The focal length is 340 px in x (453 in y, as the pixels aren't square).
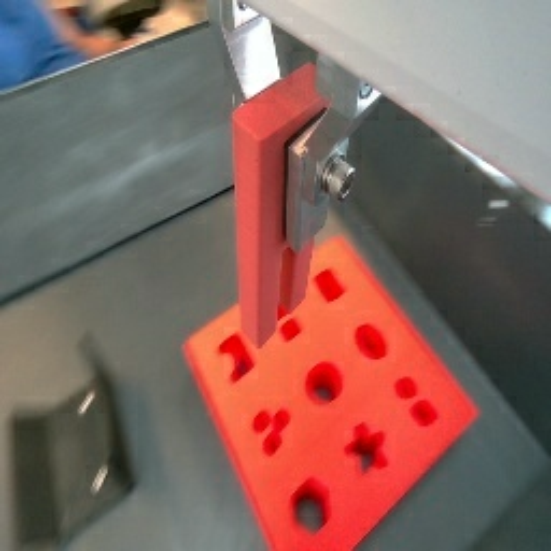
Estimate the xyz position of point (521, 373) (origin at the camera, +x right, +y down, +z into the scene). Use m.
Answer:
(0.284, 0.083, 0.373)

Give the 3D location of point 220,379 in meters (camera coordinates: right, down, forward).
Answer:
(-0.054, 0.087, 0.373)

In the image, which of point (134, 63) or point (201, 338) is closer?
point (201, 338)

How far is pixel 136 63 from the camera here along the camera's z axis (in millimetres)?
504

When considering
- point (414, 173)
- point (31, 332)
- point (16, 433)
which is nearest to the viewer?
point (16, 433)

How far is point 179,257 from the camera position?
524mm

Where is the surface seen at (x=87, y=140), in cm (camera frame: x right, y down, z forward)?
(-27.5, -15.3, 50.4)

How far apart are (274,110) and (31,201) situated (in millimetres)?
523

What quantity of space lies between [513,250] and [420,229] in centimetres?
11.6

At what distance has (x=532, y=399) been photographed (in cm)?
37.0

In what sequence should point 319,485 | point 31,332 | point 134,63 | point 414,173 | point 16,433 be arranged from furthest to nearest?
point 134,63 → point 31,332 → point 414,173 → point 16,433 → point 319,485

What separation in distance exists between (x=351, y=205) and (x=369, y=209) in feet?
0.124

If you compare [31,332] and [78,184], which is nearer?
[31,332]

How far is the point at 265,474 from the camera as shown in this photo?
0.325m

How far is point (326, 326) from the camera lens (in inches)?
15.74

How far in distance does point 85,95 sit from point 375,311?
18.52 inches

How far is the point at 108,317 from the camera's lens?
0.477 meters

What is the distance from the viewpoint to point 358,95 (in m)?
0.097

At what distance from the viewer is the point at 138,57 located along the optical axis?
50.3 cm

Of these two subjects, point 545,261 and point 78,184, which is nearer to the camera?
point 545,261

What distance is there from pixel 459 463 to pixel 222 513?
0.263 metres

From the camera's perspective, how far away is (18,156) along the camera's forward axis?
0.478 m

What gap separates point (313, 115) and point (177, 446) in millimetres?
356
